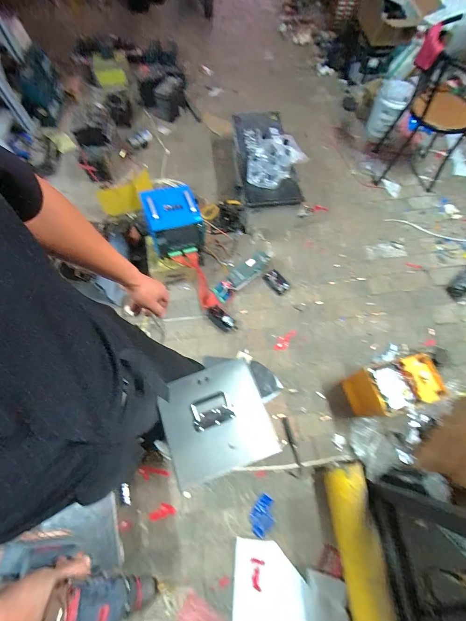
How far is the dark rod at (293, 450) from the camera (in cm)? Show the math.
Endpoints: (284, 417), (301, 475)
True span ≈ 28.2 cm
Span in the image = sqrt((301 - 284)^2 + (475 - 417)^2) = 60 px
Focal length ≈ 270 px
Distance = focal length * true span / span in the image = 270 * 28.2 / 60 = 126.9 cm
